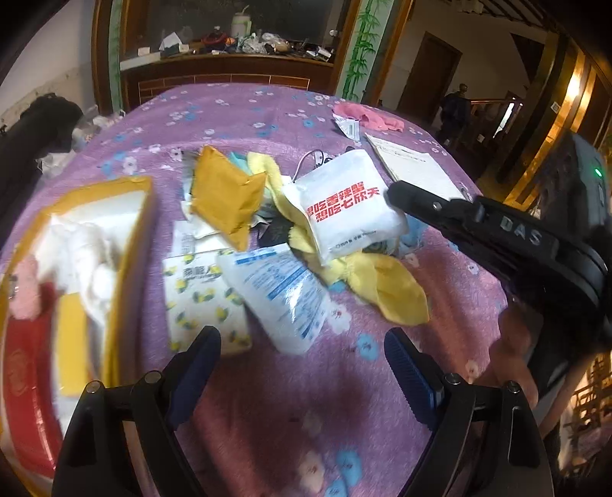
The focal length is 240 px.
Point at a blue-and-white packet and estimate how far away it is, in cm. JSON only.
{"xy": [283, 290], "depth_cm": 15.1}
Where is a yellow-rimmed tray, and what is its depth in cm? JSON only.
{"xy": [114, 213], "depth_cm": 19.5}
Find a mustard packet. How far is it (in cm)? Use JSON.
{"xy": [226, 195], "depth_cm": 16.7}
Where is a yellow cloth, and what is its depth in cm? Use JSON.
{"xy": [382, 283], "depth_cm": 19.5}
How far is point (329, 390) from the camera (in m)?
0.15
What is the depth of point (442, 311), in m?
0.21
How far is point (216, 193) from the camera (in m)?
0.17
